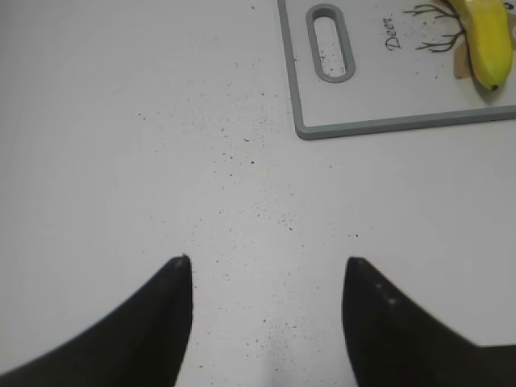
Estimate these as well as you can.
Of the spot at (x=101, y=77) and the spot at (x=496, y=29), the spot at (x=496, y=29) is higher.
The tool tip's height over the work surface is 19.7 centimetres.
